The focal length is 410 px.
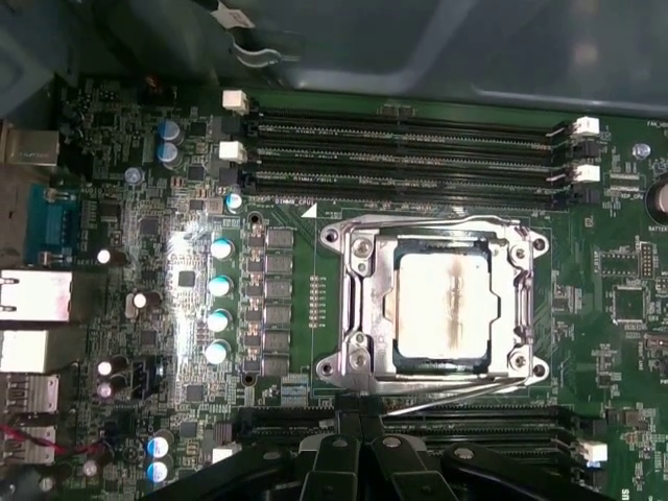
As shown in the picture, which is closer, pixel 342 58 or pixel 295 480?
pixel 295 480

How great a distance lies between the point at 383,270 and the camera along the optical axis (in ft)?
0.569

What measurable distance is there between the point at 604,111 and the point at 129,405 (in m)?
0.248

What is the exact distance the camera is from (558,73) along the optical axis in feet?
0.539

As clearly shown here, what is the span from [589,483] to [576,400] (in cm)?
3.4

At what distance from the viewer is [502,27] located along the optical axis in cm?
13.6

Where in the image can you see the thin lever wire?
(438, 223)

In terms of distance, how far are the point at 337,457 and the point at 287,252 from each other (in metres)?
0.091

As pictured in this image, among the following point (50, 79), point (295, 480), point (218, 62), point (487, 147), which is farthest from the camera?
point (487, 147)

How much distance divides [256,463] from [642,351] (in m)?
0.187

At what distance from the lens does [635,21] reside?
5.18 inches

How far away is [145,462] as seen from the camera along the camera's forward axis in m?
0.164

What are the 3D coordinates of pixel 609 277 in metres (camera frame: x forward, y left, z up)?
(0.191, -0.129, -0.010)

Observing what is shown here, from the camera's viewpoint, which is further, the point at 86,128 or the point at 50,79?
the point at 86,128

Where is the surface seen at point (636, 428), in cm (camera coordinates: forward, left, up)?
(18.8, -13.9, -8.0)

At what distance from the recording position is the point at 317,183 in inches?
6.92

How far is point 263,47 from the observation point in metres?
0.157

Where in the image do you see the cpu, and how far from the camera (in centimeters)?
(444,307), 17.3 centimeters

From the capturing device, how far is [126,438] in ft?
0.525
